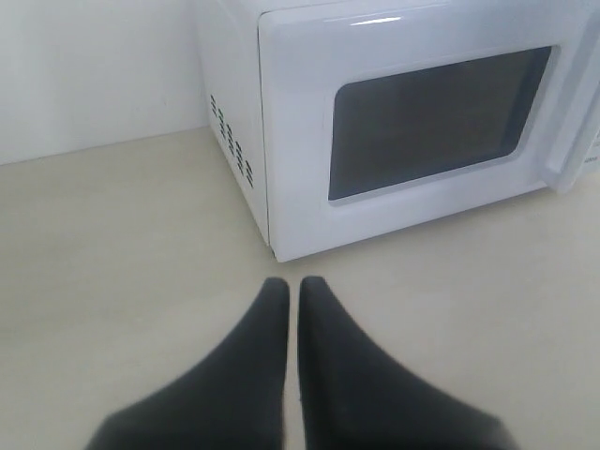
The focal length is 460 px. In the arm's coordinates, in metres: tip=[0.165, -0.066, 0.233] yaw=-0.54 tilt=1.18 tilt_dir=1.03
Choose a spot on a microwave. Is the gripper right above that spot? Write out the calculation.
Microwave: pixel (367, 119)
Going straight down, the gripper lands: below the picture
Gap right in the picture ≈ 0.056 m
Gap up in the picture ≈ 0.259 m
Picture right, in the arm's axes = (cos(yaw), sin(yaw)) = (cos(-0.54), sin(-0.54)) = (0.858, -0.514)
Picture up, in the arm's axes = (-sin(yaw), cos(yaw)) = (0.514, 0.858)
Move = gap right × picture right + gap up × picture up = 0.056 × (0.858, -0.514) + 0.259 × (0.514, 0.858) = (0.181, 0.193) m
Target = tip + move = (0.165, -0.066) + (0.181, 0.193) = (0.346, 0.127) m
Length of the move = √(0.181² + 0.193²) = 0.265 m
Lined up (within 0.02 m)? 0.265 ≥ 0.02, so no
